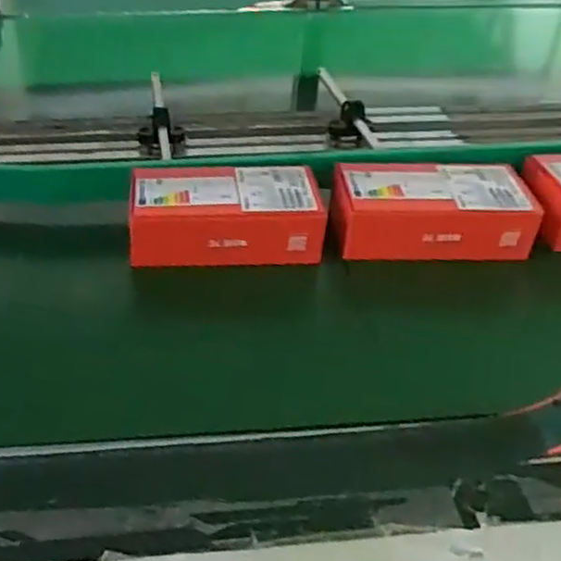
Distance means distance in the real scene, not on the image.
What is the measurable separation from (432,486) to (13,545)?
0.902 ft

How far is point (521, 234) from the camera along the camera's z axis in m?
0.694

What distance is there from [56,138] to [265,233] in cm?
31.6

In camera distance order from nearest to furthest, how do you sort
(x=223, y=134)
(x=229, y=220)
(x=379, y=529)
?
1. (x=379, y=529)
2. (x=229, y=220)
3. (x=223, y=134)

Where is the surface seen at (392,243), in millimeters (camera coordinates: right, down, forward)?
(103, -37, 679)

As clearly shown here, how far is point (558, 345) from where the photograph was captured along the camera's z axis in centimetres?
72.2

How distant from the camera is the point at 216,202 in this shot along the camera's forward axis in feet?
2.137

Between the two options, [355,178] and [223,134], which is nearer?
[355,178]

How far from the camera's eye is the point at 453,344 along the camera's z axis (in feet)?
2.391

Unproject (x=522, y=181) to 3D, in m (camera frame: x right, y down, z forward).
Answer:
(0.238, -0.100, 0.731)

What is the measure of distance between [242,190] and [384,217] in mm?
135

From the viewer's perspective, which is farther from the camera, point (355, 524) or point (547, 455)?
point (547, 455)

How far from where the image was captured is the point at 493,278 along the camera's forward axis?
71.6 cm

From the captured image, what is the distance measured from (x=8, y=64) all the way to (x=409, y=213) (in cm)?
175.1

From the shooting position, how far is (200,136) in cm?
82.8

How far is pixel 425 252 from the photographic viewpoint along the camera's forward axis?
68.5 centimetres

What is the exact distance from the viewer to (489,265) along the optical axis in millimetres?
715

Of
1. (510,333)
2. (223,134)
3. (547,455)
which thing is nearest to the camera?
(547,455)

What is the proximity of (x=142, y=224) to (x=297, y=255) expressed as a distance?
0.148 m

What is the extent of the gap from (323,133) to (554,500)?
0.512m

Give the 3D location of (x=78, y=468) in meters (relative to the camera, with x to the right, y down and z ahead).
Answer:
(-0.141, 0.131, 0.483)

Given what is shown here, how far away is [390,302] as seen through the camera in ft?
2.330

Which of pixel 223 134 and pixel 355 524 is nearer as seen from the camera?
pixel 355 524
